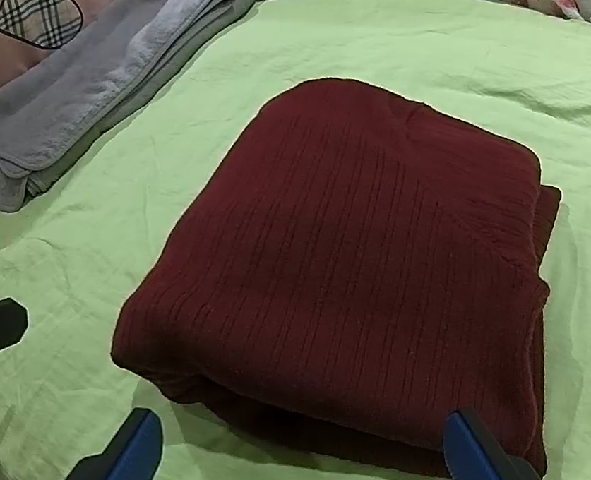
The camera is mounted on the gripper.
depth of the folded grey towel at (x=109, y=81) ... 53 cm
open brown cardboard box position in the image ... not in view
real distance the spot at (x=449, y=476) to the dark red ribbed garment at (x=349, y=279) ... 11 cm
